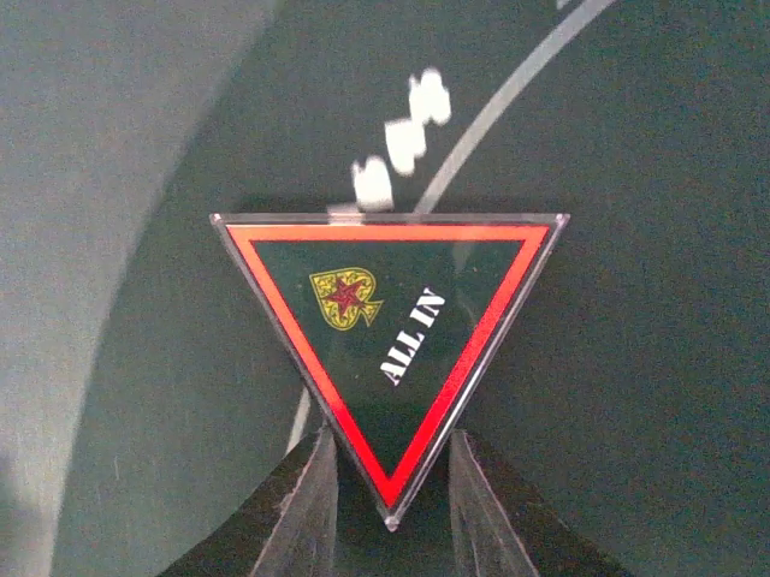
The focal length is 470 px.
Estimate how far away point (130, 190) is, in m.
0.098
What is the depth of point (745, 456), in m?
0.098
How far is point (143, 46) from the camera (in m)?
0.098
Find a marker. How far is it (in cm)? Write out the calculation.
Pixel: (391, 319)
Opposite edges: (212, 223), (482, 374)
Size in pixels = √((482 − 212)² + (374 − 223)²) = 309 px
True size ≈ 5.8 cm
Distance = focal length × true size ÷ size in pixels = 470 × 5.8 ÷ 309 = 8.8 cm
